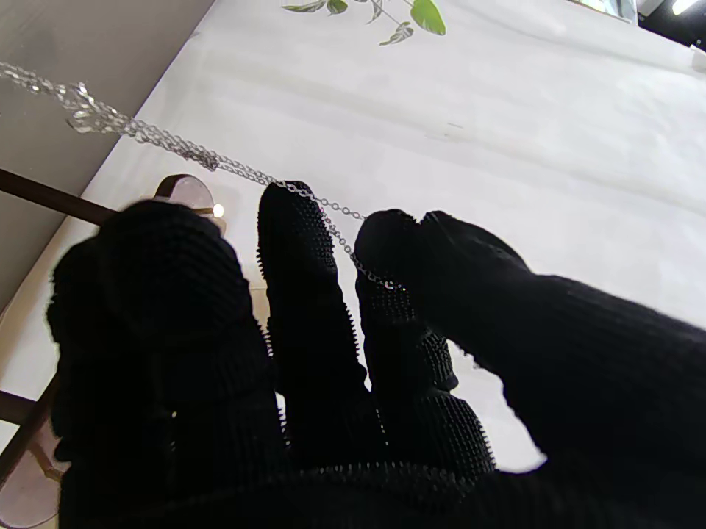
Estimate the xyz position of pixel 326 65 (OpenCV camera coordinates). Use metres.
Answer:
(-0.045, -0.334, 0.667)

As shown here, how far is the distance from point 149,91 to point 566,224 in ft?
2.165

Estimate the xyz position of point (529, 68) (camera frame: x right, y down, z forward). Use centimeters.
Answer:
(33.0, -37.0, 78.6)

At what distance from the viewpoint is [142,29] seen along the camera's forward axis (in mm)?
482

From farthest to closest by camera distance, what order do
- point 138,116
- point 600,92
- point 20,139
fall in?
point 600,92 → point 138,116 → point 20,139

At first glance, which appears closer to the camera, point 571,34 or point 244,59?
point 244,59

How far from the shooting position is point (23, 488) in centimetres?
20.0

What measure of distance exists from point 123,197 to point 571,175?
683 mm

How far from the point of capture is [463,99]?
2.326 ft

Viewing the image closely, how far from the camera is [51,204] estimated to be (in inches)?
10.58

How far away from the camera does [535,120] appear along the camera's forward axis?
2.397 feet

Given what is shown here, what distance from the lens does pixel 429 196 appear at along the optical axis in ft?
1.978

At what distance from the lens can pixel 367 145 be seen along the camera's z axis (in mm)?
616

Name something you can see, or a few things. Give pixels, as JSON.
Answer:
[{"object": "chain", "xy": [145, 131]}]

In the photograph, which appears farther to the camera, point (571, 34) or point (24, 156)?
point (571, 34)

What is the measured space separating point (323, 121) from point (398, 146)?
0.400 feet

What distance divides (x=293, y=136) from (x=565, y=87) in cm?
54.1

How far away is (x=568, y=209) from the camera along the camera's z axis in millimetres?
663
